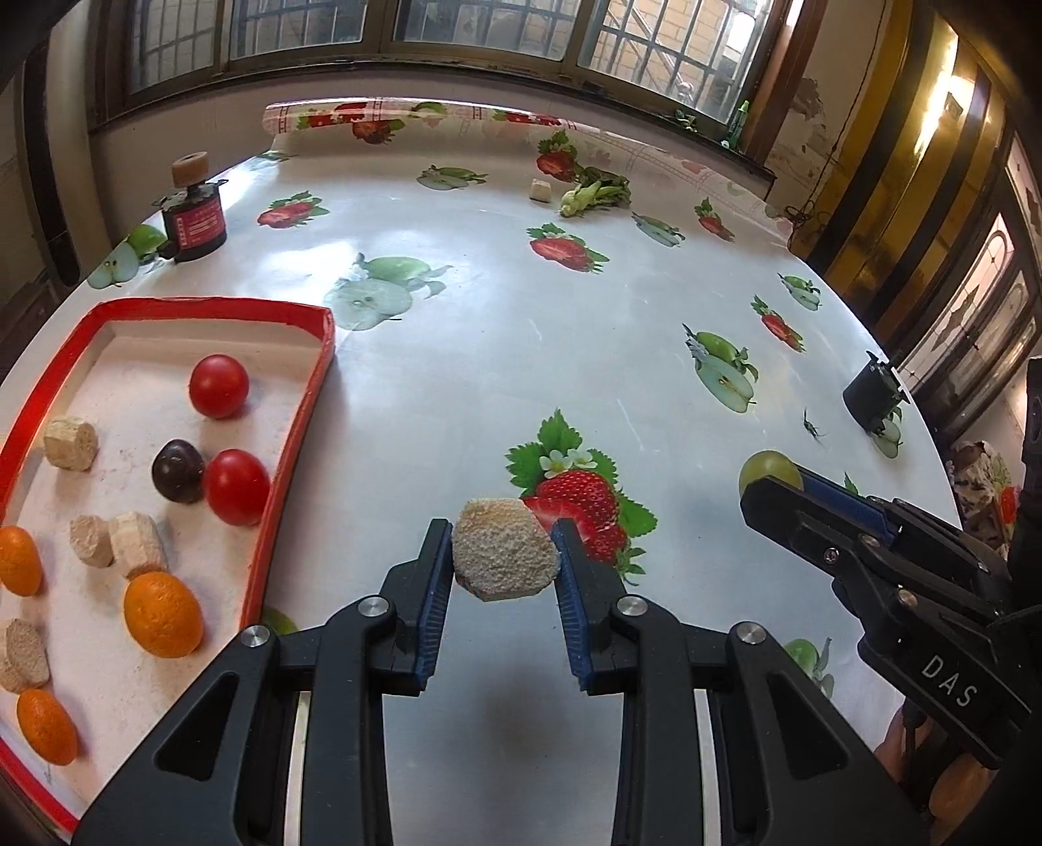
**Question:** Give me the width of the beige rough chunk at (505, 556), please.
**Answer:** Just about 27 millimeters.

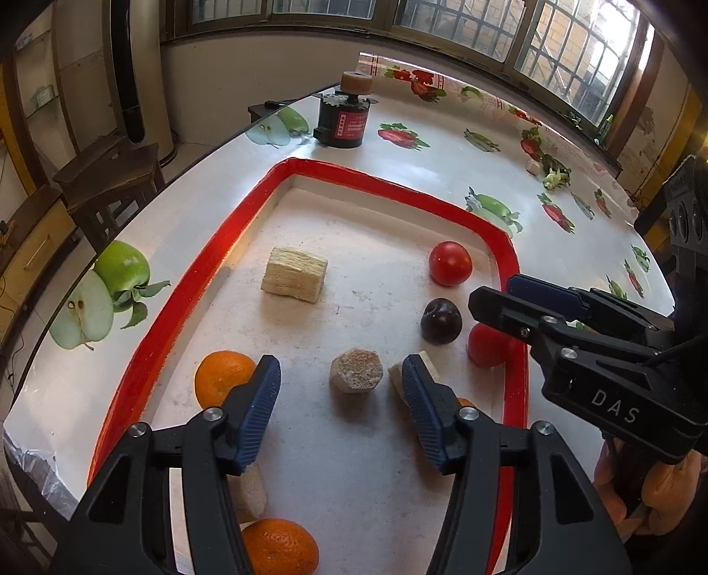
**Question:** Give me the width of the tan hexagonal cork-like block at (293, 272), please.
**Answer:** Just about 34 millimeters.

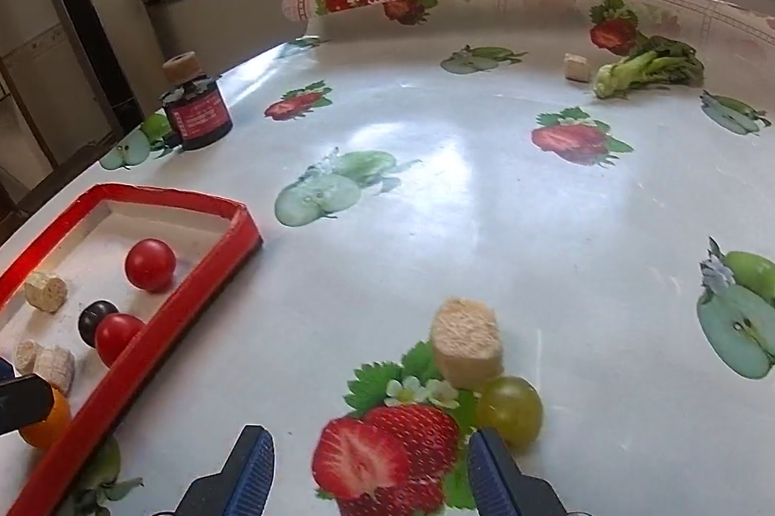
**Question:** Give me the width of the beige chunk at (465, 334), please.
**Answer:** Just about 25 millimeters.

